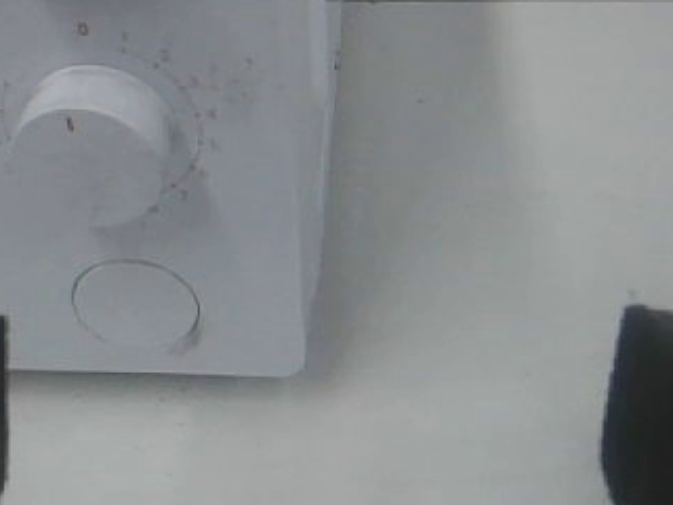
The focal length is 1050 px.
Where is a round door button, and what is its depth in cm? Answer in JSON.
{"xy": [133, 306], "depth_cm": 29.2}
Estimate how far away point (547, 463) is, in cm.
30.0
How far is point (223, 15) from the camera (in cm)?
23.5
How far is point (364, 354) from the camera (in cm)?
33.4
